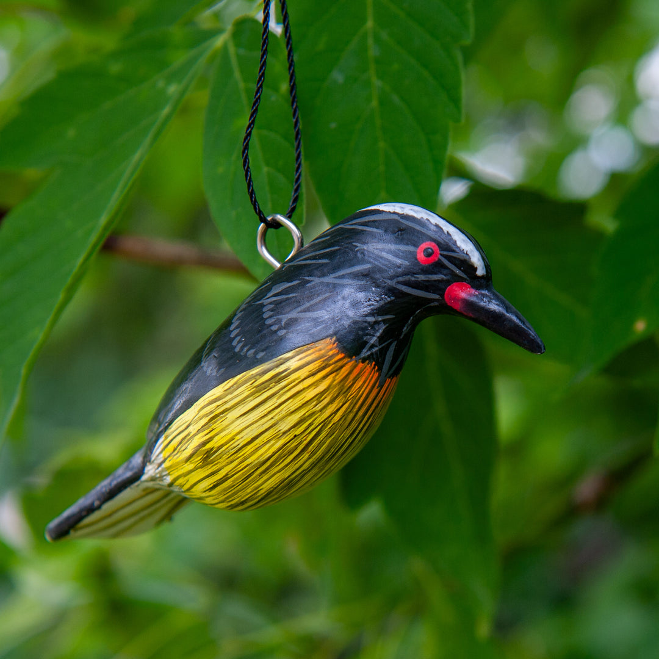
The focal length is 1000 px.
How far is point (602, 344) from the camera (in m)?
0.169
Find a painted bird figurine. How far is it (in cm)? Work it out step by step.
Position in the image: (298, 370)
Edge pixels: (54, 540), (468, 235)
Span in the image = √((468 − 54)² + (540 − 235)²) = 514 px
Physical span ≈ 7.3 cm
Depth = focal length × physical span / span in the image = 1000 × 7.3 / 514 = 14.2 cm
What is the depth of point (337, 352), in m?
0.138
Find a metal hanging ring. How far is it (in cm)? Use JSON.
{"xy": [264, 231], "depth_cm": 15.6}
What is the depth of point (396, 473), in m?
0.198
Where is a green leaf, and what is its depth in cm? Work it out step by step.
Position in the image: (439, 460)
Edge pixels: (429, 320), (474, 612)
Span in the image = √((474 − 429)² + (612 − 320)²) = 295 px
Physical span ≈ 5.9 cm
Depth = focal length × physical span / span in the image = 1000 × 5.9 / 295 = 20.0 cm
